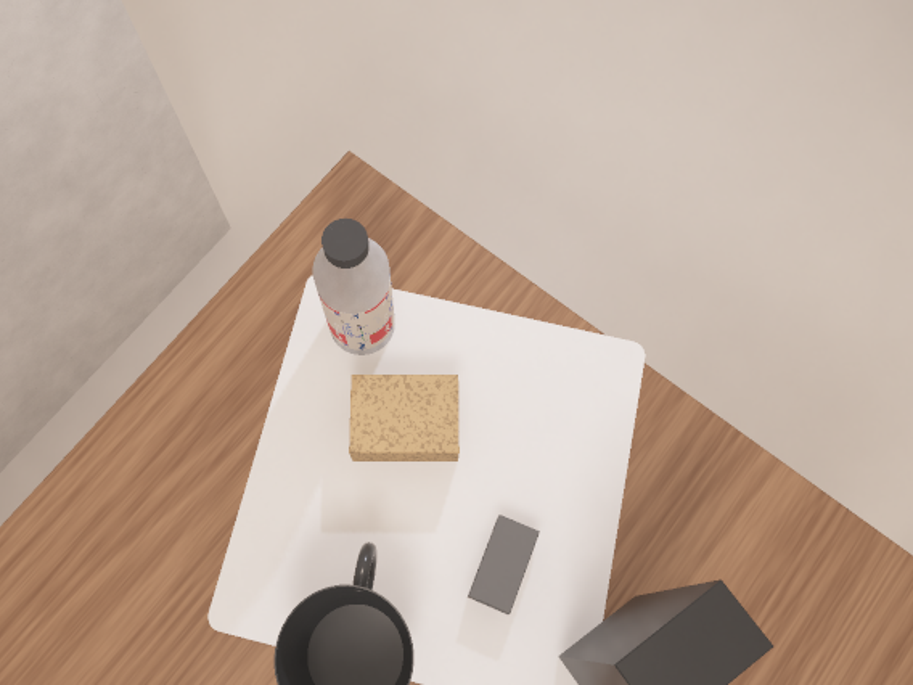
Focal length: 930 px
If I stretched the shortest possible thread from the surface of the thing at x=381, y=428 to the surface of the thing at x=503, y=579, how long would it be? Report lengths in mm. roughly 51 millimeters
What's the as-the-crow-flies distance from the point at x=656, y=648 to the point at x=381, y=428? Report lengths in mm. roughly 277 millimeters
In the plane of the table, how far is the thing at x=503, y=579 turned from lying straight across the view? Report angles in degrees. roughly 68 deg
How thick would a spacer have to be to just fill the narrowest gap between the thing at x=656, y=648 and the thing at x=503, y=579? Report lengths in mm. roughly 45 millimeters
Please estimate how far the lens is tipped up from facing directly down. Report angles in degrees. roughly 17 deg
